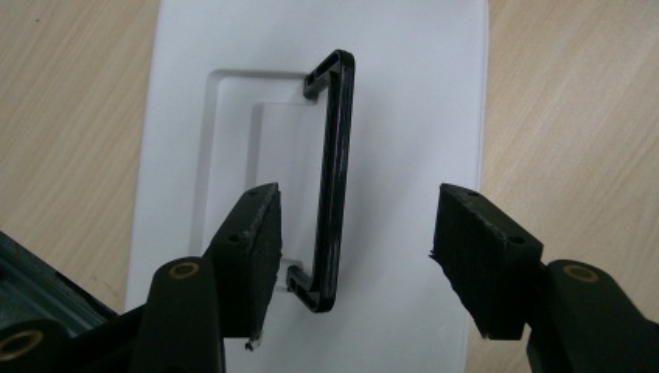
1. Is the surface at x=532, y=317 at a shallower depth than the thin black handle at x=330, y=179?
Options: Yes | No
Yes
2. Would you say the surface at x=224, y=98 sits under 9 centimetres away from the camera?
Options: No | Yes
No
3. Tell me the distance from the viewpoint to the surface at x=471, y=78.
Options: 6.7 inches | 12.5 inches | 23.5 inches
6.7 inches
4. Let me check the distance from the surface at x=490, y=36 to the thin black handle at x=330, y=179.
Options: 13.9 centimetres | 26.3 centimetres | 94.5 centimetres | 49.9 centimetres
13.9 centimetres
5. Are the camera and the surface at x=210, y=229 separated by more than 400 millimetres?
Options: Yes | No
No
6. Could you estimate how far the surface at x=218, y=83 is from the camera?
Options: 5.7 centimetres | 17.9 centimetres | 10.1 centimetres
17.9 centimetres
